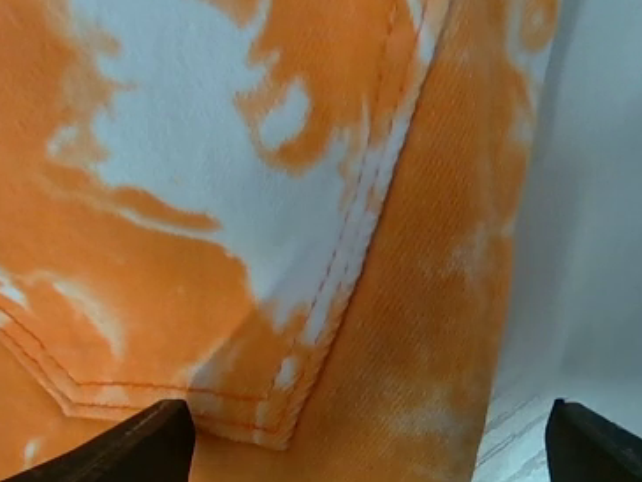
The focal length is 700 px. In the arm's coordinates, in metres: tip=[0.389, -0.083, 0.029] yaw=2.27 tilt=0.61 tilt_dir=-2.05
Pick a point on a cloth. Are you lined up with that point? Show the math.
Cloth: at (143, 152)
Going straight down, the gripper lands at: (365, 417)
Gap right in the image ≈ -0.036 m
Gap up in the image ≈ 0.056 m
Image right, in the arm's axes = (cos(yaw), sin(yaw)) = (cos(2.27), sin(2.27)) = (-0.644, 0.765)
Image up, in the arm's axes = (-sin(yaw), cos(yaw)) = (-0.765, -0.644)
Move = gap right × image right + gap up × image up = -0.036 × (-0.644, 0.765) + 0.056 × (-0.765, -0.644) = (-0.020, -0.064) m
New position = tip + move = (0.389, -0.083) + (-0.020, -0.064) = (0.369, -0.147) m
Length of the move = √((-0.020)² + (-0.064)²) = 0.067 m
Lined up (within 0.02 m)? 0.067 ≥ 0.02, so no
